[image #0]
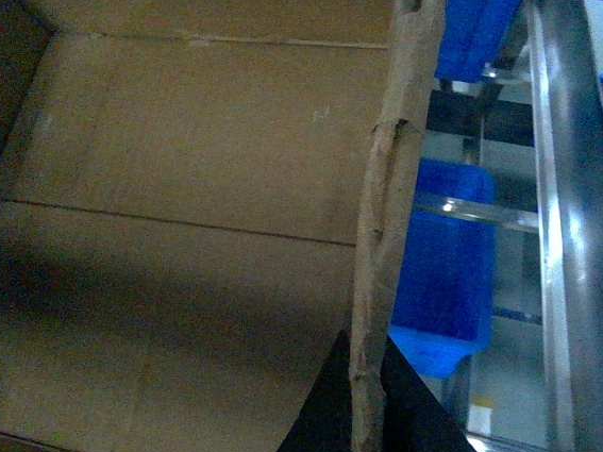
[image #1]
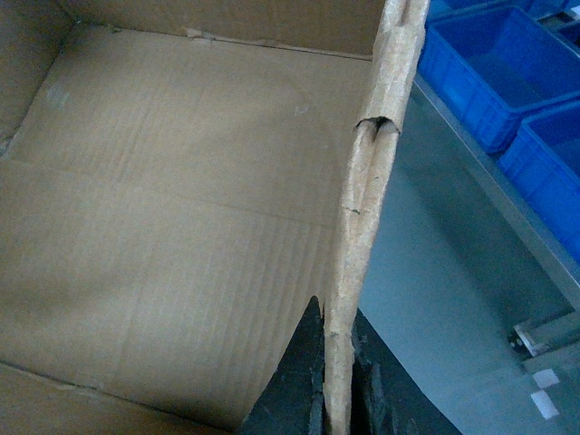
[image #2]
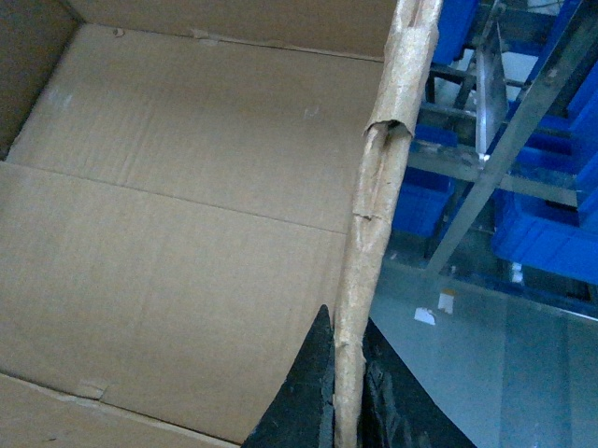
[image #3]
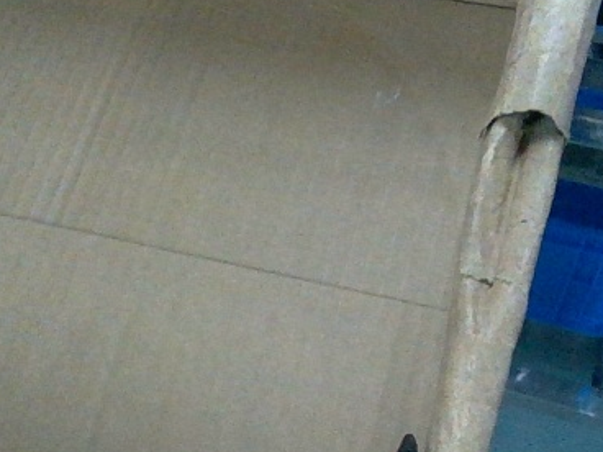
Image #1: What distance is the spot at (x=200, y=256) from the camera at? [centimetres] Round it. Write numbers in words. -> Twenty-six centimetres.
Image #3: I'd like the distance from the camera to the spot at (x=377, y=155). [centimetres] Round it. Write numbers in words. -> Twenty-nine centimetres.
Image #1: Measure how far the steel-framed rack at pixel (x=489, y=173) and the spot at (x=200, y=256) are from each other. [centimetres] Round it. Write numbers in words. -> Ninety-eight centimetres.
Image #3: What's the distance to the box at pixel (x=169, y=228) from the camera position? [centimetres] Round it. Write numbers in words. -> Twenty-nine centimetres.
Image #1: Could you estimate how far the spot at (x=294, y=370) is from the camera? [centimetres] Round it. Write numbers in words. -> Seven centimetres.
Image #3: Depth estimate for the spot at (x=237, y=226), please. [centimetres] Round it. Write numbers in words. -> Twenty-nine centimetres.
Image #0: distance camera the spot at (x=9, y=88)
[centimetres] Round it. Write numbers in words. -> Thirty-four centimetres.
